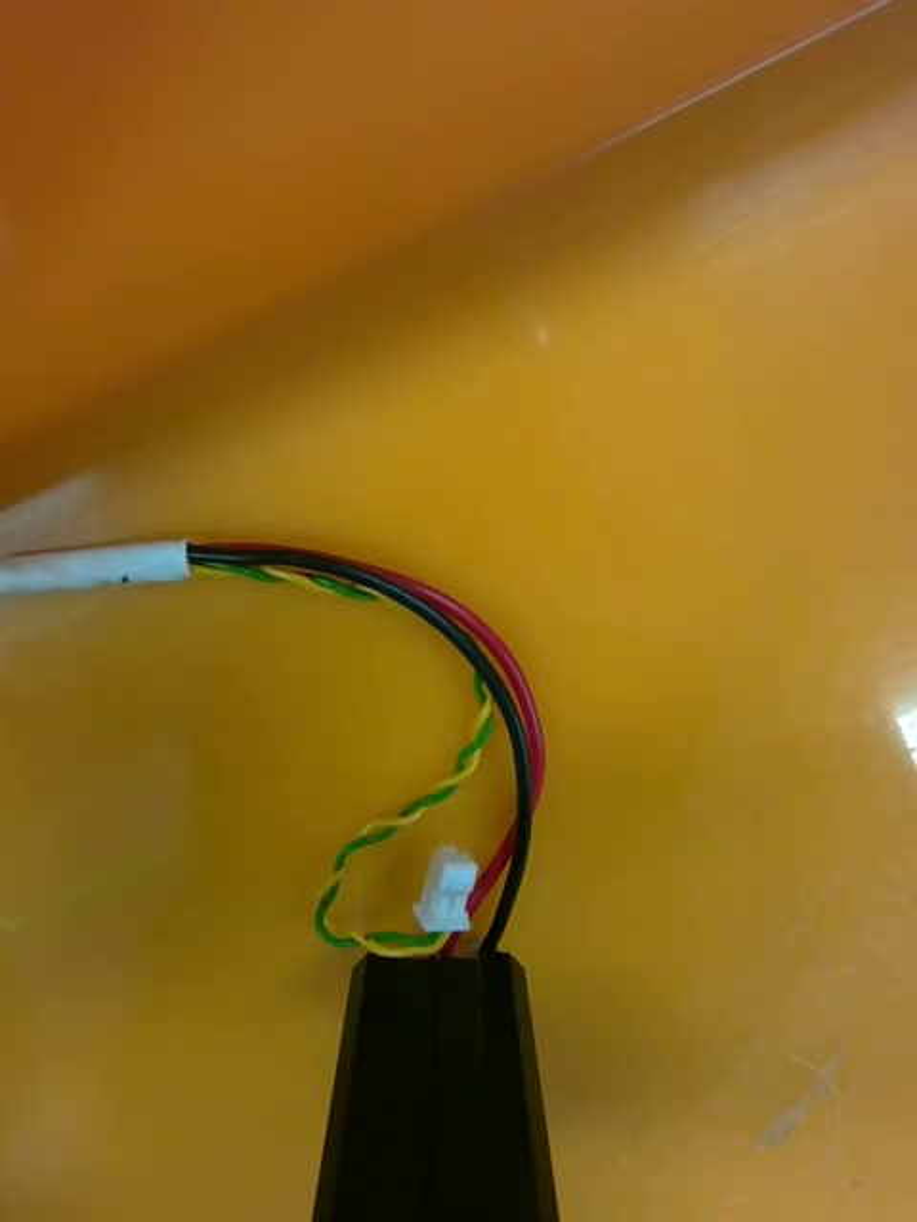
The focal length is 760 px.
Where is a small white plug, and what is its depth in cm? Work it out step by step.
Location: (447, 888)
Edges: (439, 932), (452, 849)
Apparent span = sqrt((452 - 439)^2 + (932 - 849)^2) = 84 px
True span: about 1.0 cm
Distance = focal length * true span / apparent span = 760 * 1.0 / 84 = 9.0 cm
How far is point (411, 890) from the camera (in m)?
0.103
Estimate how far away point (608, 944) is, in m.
0.106
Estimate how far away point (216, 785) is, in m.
0.099
